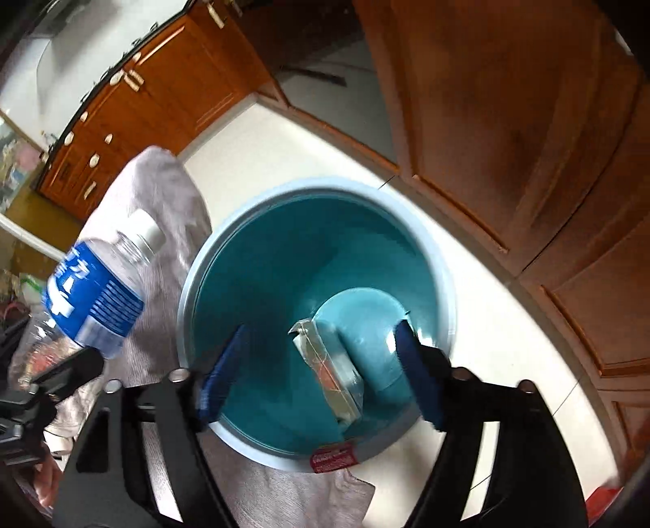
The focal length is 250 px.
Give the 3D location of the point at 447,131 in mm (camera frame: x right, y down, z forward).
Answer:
(197, -205, 320)

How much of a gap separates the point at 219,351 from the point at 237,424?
0.417 ft

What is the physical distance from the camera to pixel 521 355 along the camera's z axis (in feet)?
1.315

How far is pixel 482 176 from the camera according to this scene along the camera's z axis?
322mm

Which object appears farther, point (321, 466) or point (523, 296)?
point (523, 296)

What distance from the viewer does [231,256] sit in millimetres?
241

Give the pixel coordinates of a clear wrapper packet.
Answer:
(329,373)

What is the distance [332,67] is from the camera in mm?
417

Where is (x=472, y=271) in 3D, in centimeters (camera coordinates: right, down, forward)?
(35.6, 2.4, 51.8)

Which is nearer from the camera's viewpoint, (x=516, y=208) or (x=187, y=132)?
(x=516, y=208)

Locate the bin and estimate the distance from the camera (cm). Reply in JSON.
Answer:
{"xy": [260, 276], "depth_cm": 27.6}

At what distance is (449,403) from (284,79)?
0.911 metres

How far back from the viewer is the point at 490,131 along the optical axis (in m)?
0.239

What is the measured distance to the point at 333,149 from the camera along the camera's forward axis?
0.831m

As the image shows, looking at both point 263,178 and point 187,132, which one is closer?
point 263,178

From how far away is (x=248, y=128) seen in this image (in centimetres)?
111.9

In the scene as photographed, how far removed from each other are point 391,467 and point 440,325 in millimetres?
529

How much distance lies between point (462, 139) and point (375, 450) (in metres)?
0.395

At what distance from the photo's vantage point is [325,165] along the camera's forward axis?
81.3cm
